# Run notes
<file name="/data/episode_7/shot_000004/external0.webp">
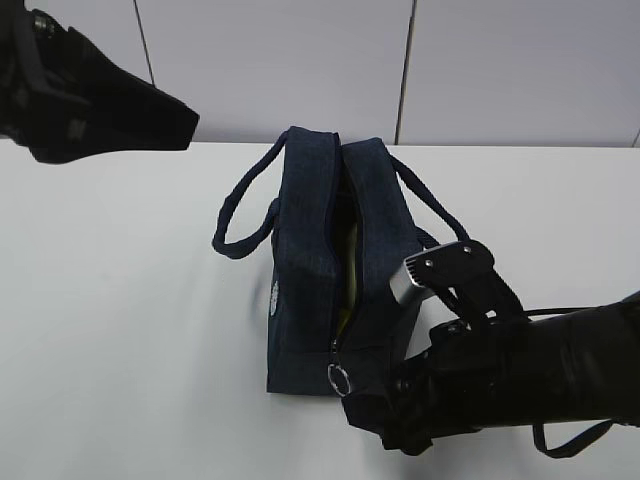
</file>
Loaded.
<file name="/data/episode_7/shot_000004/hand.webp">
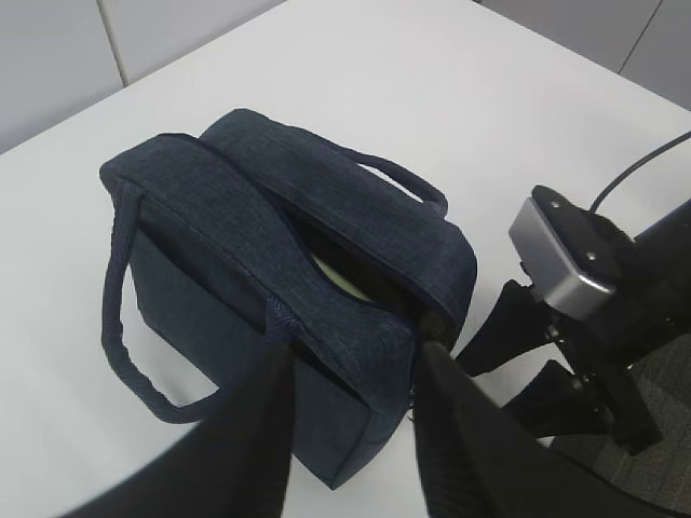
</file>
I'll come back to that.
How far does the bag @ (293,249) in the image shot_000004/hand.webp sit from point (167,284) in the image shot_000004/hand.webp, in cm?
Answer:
distance from point (167,284) in the image shot_000004/hand.webp to the bag @ (293,249) in the image shot_000004/hand.webp is roughly 11.4 cm
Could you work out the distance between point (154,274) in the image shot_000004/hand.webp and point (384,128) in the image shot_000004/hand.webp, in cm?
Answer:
The Euclidean distance from point (154,274) in the image shot_000004/hand.webp to point (384,128) in the image shot_000004/hand.webp measures 33.1 cm.
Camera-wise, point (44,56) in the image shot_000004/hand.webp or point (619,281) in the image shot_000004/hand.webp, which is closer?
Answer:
In the depth comparison of point (44,56) in the image shot_000004/hand.webp and point (619,281) in the image shot_000004/hand.webp, the closer one is point (619,281) in the image shot_000004/hand.webp.
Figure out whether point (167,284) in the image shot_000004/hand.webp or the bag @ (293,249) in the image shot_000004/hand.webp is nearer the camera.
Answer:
Weighing the bag @ (293,249) in the image shot_000004/hand.webp against point (167,284) in the image shot_000004/hand.webp for camera distance, the nearer is the bag @ (293,249) in the image shot_000004/hand.webp.
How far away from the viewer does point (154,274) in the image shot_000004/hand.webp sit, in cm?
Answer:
The distance from the camera to point (154,274) in the image shot_000004/hand.webp comes out to 35.6 cm.
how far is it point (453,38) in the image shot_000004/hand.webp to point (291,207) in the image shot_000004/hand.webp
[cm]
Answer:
The 3D distance between point (453,38) in the image shot_000004/hand.webp and point (291,207) in the image shot_000004/hand.webp comes to 47.2 cm.
